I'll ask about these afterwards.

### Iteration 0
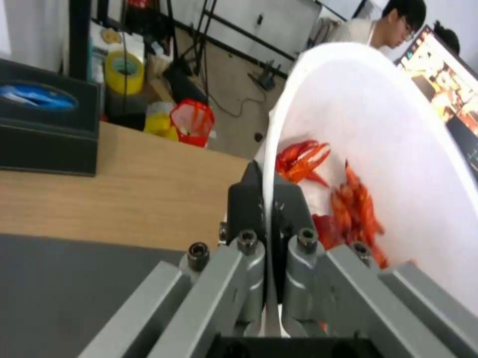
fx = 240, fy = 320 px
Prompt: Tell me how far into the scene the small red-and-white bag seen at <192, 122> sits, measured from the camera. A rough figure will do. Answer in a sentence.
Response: The camera is 168 cm from the small red-and-white bag seen at <192, 122>.

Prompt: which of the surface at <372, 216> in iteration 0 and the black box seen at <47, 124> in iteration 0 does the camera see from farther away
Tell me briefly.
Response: The black box seen at <47, 124> in iteration 0 is farther.


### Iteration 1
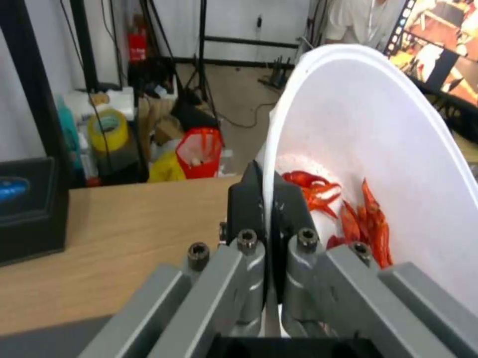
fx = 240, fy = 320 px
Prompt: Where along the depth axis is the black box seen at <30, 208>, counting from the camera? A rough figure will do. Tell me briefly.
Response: Roughly 44 cm from the viewpoint.

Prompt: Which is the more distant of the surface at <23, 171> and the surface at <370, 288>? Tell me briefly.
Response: the surface at <23, 171>

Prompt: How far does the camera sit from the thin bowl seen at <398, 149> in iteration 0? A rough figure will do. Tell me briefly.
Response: It's roughly 21 cm from the lens.

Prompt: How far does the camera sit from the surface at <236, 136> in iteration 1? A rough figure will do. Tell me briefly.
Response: Estimated at 225 cm.

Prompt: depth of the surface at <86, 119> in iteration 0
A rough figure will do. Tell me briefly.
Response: It's 47 cm away.

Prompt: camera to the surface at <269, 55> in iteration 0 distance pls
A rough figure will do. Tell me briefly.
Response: Estimated at 323 cm.

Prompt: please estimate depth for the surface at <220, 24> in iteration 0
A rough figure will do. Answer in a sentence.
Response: The camera is 291 cm from the surface at <220, 24> in iteration 0.

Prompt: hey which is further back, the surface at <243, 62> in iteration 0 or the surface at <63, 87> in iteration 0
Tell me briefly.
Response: The surface at <243, 62> in iteration 0 is the farther one.

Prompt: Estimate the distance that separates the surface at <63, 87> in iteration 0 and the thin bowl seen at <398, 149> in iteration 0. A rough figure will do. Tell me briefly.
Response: Roughly 58 cm in a straight line.

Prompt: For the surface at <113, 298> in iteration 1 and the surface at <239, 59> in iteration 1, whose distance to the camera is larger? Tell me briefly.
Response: The surface at <239, 59> in iteration 1, by depth.

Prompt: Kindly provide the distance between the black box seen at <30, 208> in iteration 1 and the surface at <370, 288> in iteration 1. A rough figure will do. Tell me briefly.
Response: Estimated: 55 cm.

